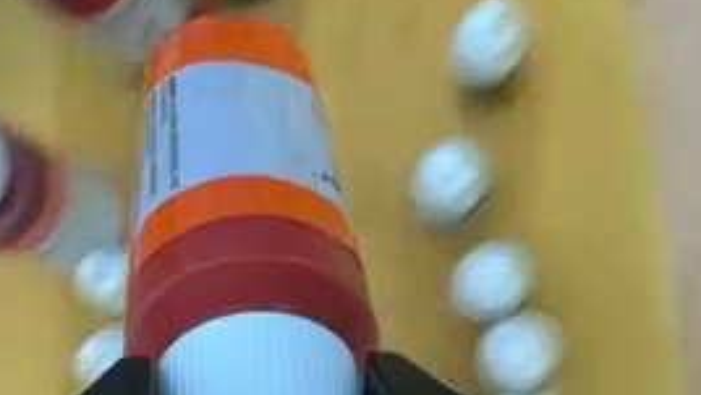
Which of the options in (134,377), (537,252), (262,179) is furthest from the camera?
(537,252)

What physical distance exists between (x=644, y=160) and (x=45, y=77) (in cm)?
19.8

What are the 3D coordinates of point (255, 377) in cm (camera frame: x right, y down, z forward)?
(-1.1, 2.0, 9.1)

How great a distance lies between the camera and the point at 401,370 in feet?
0.333

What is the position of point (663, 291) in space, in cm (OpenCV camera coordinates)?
(8.2, 2.6, 24.4)

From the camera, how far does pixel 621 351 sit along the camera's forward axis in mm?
243

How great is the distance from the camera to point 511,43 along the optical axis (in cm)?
22.5

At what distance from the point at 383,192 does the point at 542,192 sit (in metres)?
0.045

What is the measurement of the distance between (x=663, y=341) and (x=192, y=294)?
0.174m

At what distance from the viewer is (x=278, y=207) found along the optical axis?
0.369 feet

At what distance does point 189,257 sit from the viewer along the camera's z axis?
4.15 inches

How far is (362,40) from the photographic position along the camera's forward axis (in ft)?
0.911

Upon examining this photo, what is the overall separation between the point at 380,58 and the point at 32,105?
0.412 ft

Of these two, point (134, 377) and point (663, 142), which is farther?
point (663, 142)

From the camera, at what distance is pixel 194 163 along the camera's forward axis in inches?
4.73

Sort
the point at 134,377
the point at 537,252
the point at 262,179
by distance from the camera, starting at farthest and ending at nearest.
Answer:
the point at 537,252, the point at 262,179, the point at 134,377

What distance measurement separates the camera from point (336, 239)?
4.51 inches

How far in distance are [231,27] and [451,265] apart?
12.5 centimetres

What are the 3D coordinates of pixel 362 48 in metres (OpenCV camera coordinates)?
(0.002, -0.047, 0.277)

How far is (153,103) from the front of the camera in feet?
0.471

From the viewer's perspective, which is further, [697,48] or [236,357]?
[697,48]

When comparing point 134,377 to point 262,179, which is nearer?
point 134,377

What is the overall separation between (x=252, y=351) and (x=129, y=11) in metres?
0.161
